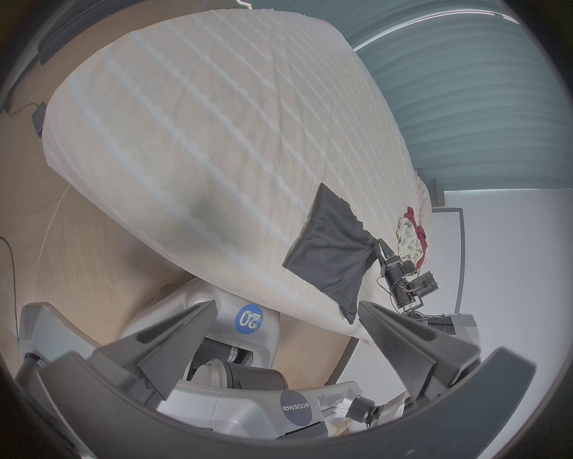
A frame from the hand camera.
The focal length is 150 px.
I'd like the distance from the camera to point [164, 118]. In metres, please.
About 0.157 m.
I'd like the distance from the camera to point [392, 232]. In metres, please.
About 0.655 m.
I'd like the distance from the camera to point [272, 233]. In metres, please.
About 0.271 m.
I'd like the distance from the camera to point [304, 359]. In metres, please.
About 1.202 m.
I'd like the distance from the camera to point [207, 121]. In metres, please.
About 0.196 m.
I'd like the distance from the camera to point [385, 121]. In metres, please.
About 0.715 m.
